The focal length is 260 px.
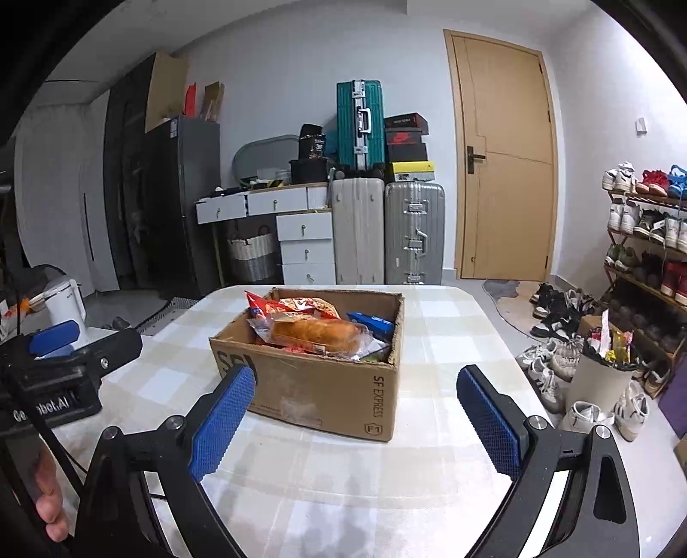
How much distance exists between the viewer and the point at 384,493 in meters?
0.211

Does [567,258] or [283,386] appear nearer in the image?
[283,386]

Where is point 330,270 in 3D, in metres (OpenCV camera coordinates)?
(-0.171, -0.182, 1.824)

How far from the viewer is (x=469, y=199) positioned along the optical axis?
2.048m

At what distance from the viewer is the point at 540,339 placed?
51.21 inches

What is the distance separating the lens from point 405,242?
1.680 m

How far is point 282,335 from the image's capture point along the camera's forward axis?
312 mm

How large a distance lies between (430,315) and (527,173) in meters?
2.265

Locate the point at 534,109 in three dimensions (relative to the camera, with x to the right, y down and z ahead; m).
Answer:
(1.713, -1.788, 1.588)

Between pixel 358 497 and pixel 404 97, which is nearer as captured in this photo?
pixel 358 497

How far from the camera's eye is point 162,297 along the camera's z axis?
2036mm

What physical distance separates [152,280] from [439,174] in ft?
9.566

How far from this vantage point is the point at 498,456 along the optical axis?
0.068 metres

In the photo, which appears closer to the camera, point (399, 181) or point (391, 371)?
point (391, 371)

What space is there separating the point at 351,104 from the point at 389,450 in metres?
1.862

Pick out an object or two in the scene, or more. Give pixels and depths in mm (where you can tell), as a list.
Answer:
- box [326,391]: 268 mm
- white kettle [65,305]
- shoe rack [644,258]

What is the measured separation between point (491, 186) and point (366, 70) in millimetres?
1500

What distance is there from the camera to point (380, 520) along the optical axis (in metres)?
0.182
